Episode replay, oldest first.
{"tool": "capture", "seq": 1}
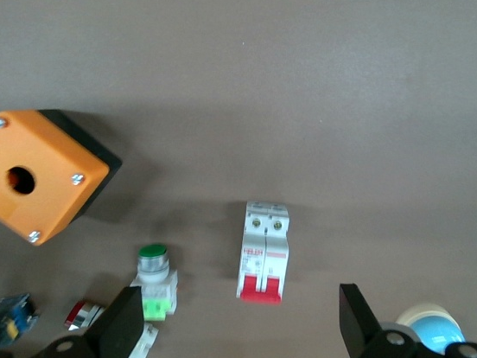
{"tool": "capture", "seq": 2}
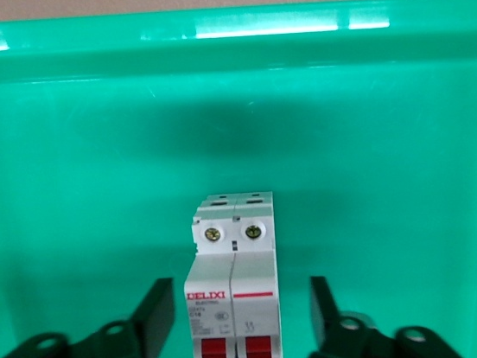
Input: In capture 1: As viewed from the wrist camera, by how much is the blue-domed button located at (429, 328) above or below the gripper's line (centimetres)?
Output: I'd say 11.1 cm down.
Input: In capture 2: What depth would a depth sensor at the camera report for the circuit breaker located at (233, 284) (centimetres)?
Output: The depth is 12.7 cm.
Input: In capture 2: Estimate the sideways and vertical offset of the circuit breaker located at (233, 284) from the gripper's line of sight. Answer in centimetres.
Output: 0.1 cm to the left and 2.0 cm up, roughly.
